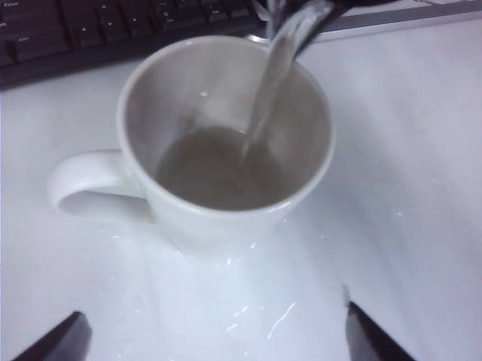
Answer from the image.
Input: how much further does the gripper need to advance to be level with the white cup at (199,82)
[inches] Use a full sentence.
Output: Along the tool axis, the white cup at (199,82) sits beyond the tool tip by 4.1 inches.
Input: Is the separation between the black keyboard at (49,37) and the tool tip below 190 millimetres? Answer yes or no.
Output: no
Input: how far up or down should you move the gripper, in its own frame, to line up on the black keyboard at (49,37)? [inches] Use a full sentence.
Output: The up/down offset of the black keyboard at (49,37) from the tool axis, in gripper coordinates, is 2.0 inches up.
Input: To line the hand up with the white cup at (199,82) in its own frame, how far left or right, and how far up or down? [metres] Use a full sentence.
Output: The sideways and vertical offset from the gripper's axis to the white cup at (199,82) is 0.015 metres to the left and 0.041 metres up.
